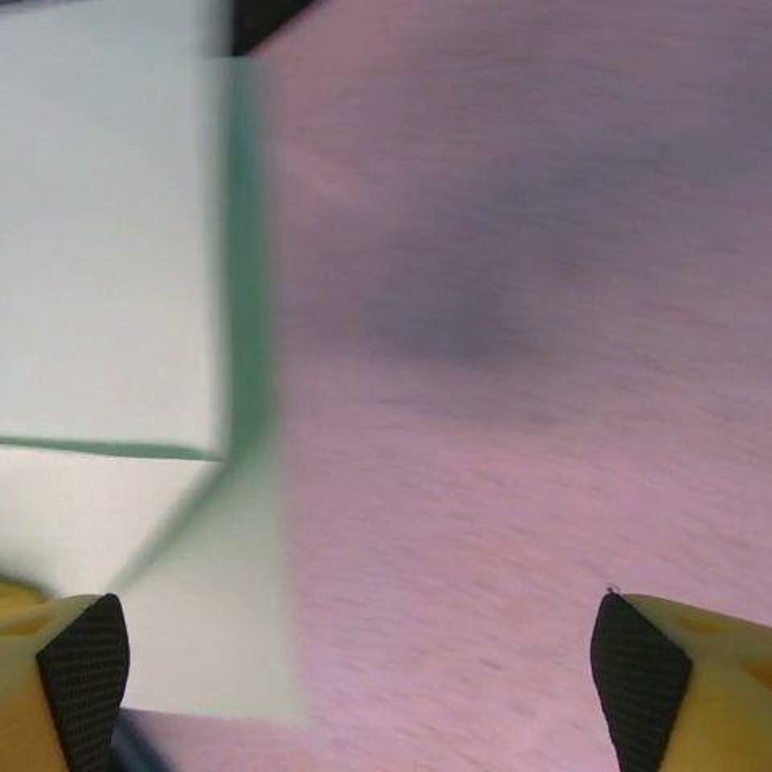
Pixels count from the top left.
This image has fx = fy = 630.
Distance the end effector must still advance to draw even with the paper near (95,454) in millimeters? Leave out the unit.
Answer: 62
Tell me the sideways offset of the paper near (95,454) relative to the end effector. Give it in millimeters.
Answer: left: 63
